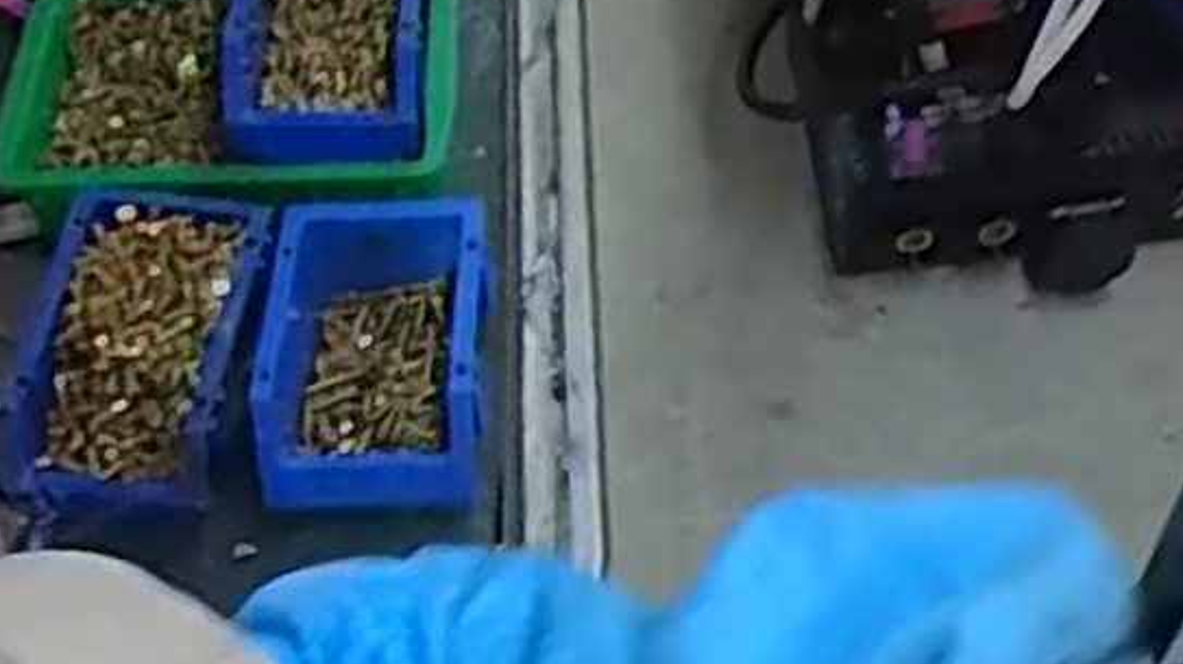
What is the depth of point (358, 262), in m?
0.749
